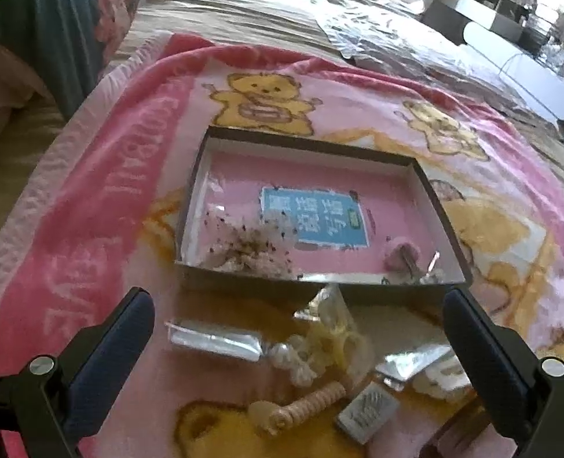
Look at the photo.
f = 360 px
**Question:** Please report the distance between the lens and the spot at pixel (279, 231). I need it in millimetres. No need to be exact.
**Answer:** 345 millimetres.

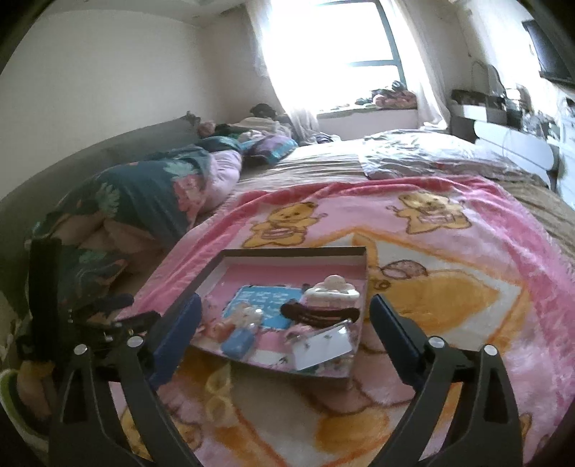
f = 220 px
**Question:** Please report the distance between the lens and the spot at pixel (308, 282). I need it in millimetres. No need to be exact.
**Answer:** 364 millimetres.

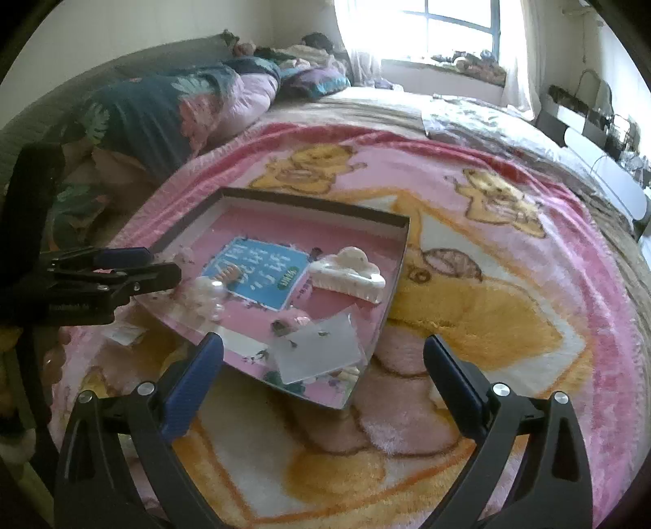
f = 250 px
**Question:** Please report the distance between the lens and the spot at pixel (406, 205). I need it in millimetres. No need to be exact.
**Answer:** 358 millimetres.

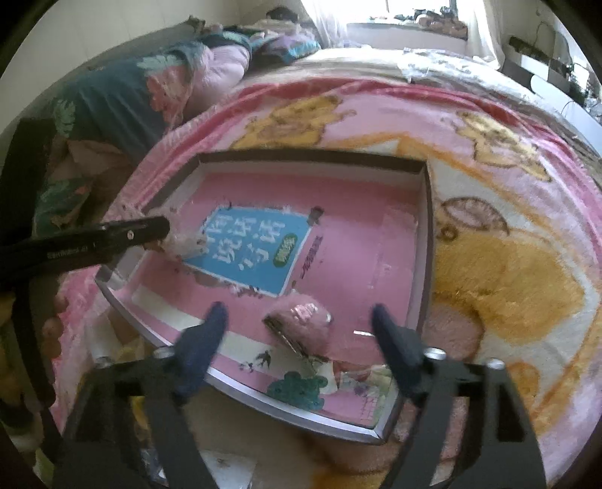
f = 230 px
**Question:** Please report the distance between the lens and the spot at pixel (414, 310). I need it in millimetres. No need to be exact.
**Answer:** 127 millimetres.

